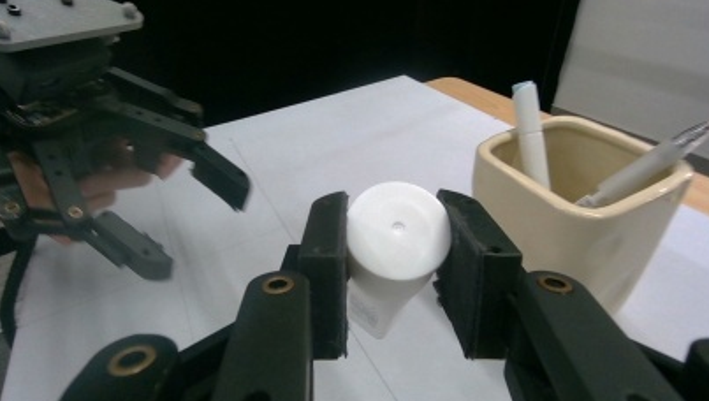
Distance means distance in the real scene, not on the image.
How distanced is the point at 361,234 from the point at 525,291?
39 mm

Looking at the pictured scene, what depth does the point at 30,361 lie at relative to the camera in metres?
0.245

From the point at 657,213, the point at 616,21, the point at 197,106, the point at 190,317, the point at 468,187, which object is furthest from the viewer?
the point at 616,21

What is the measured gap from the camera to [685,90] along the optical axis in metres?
1.346

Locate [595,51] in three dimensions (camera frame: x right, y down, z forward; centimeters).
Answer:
(99.7, -61.5, 156.1)

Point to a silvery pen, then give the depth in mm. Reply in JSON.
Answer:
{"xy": [646, 164], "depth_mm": 186}

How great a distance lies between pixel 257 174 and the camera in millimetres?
407

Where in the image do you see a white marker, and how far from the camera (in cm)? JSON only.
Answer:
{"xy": [530, 131], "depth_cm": 21.1}

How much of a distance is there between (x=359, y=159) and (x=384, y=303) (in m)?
0.320

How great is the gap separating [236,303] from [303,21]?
0.877 meters

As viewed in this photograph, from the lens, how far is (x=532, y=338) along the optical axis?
6.4 cm

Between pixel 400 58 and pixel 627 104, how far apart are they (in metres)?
1.015

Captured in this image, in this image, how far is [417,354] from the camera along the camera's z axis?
0.749 ft

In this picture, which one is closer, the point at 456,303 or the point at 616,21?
the point at 456,303

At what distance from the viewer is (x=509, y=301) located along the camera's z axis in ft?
0.244

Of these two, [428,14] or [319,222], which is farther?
[428,14]

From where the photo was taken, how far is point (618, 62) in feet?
4.916

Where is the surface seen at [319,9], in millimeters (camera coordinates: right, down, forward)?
(-90, -491, 982)

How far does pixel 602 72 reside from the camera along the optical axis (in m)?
1.570
